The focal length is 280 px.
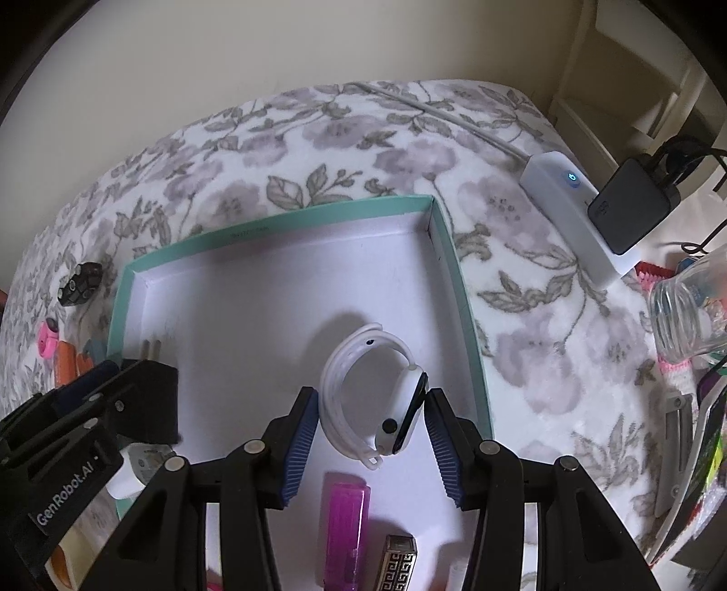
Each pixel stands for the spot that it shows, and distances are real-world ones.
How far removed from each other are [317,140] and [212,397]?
0.748 ft

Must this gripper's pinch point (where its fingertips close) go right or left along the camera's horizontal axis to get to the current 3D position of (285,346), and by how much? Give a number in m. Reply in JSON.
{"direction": "left", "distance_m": 0.049}

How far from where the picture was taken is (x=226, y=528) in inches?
1.67

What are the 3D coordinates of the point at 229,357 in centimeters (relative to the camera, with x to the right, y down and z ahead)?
(-8.5, 2.3, 15.5)

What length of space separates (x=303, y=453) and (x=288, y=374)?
0.224 feet

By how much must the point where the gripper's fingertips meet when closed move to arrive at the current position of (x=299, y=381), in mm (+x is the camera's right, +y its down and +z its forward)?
(-39, -3, 19)

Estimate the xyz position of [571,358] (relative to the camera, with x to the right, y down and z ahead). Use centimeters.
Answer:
(13.0, 2.4, 14.4)

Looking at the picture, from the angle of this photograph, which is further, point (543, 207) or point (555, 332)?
point (543, 207)

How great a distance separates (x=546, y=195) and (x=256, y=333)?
231 millimetres

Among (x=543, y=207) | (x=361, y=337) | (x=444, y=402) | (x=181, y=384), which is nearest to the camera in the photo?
(x=444, y=402)

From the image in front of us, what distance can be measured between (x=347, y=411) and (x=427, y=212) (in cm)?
12.5

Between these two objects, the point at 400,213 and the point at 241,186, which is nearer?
the point at 400,213

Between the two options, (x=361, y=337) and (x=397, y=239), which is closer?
(x=361, y=337)

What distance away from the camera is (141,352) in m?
0.160

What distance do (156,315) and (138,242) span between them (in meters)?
0.100

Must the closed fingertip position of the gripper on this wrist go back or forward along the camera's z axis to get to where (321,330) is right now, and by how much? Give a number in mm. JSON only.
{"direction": "forward", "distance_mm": 28}

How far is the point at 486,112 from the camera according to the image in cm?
22.7

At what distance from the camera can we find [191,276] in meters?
0.175

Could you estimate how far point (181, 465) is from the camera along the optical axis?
6.0cm

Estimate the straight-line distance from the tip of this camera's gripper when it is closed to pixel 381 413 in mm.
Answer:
18

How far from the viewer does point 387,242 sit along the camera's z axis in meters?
0.173

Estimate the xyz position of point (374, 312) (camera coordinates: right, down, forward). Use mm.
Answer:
(3, -4, 159)

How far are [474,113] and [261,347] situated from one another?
12.05 inches

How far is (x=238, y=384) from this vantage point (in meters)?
0.150

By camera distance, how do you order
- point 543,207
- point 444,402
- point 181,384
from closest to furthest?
point 444,402, point 181,384, point 543,207

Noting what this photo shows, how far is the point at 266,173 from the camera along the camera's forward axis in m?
0.206

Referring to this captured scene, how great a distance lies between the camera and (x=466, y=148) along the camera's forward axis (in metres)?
0.203
